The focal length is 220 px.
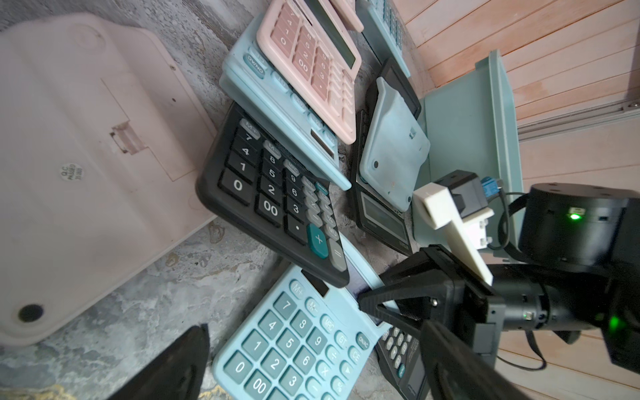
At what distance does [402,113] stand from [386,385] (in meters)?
0.34

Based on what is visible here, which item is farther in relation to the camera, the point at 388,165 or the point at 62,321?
the point at 388,165

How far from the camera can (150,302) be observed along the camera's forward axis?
142 mm

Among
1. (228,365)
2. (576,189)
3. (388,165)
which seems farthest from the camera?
(388,165)

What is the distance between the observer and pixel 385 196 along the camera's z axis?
0.28 m

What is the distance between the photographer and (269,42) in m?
0.16

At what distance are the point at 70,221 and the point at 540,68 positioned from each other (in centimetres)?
83.2

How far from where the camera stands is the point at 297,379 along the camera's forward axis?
17.7 centimetres

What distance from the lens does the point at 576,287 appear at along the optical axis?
0.19 meters

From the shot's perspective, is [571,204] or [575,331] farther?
[575,331]

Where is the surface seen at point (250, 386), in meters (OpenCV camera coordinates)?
(-0.045, 0.121, 0.159)

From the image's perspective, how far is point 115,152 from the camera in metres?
0.12

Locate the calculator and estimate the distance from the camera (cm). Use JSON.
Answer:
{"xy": [297, 346], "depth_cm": 18.2}

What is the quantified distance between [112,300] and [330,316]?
0.16 meters

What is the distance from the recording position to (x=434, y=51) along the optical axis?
0.54 m

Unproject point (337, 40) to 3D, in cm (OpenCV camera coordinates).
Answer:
(2.6, -17.4, 25.4)

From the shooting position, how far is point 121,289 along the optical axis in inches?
5.25

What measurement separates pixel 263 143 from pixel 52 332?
143 millimetres
